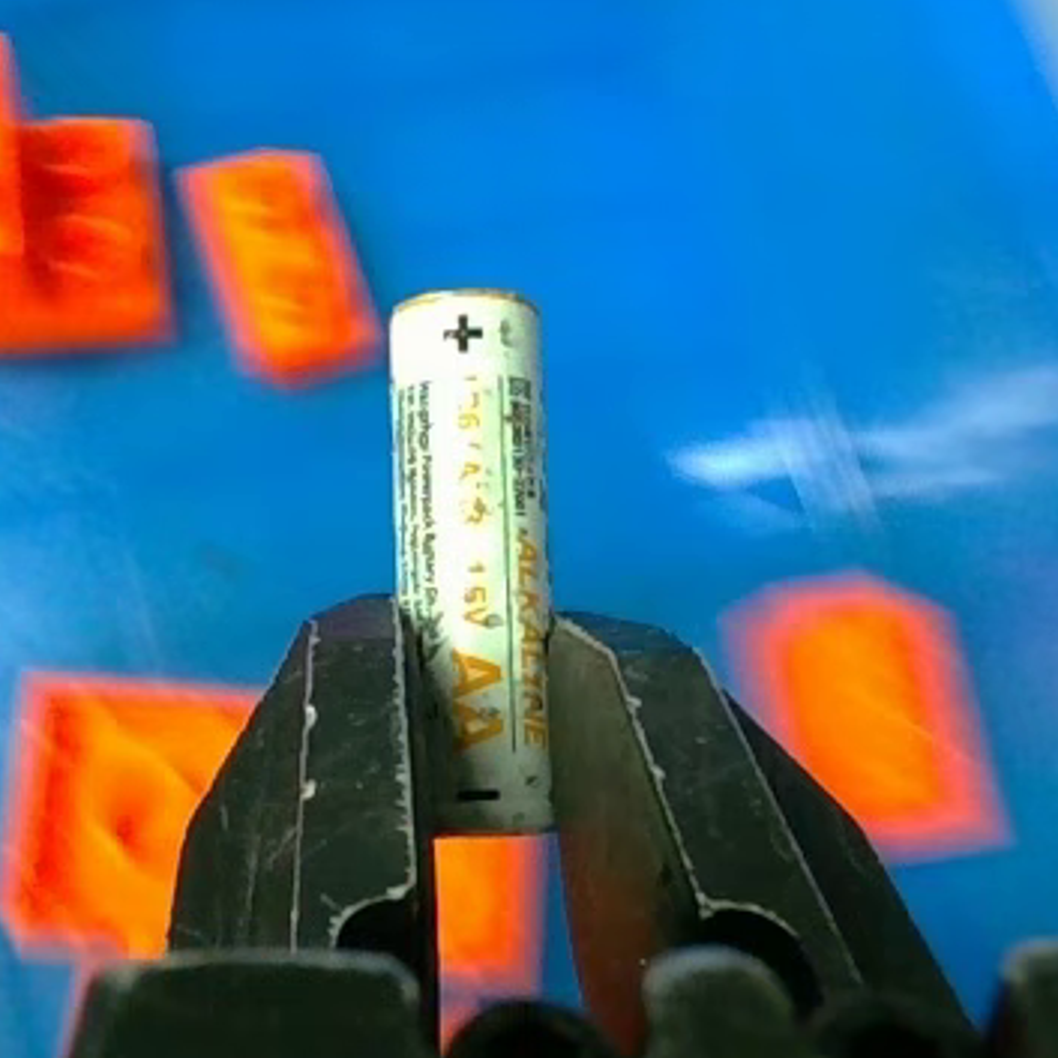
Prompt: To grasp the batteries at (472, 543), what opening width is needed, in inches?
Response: 0.5in or so.

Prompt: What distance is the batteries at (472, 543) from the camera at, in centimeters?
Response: 10.6cm or so.

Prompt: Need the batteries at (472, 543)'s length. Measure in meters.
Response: Best guess, 0.051m.

